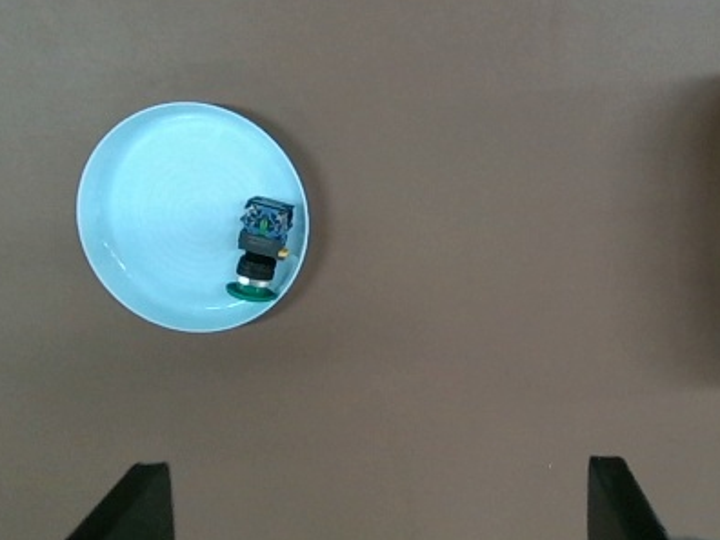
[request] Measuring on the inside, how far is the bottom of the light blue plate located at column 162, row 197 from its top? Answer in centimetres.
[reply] ~1.4cm
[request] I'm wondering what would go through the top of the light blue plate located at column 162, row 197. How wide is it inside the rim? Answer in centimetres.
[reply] ~17.4cm
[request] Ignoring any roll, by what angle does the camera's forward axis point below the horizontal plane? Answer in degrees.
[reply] ~73°
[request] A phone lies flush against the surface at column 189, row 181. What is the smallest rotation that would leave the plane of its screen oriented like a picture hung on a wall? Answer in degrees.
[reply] ~89°
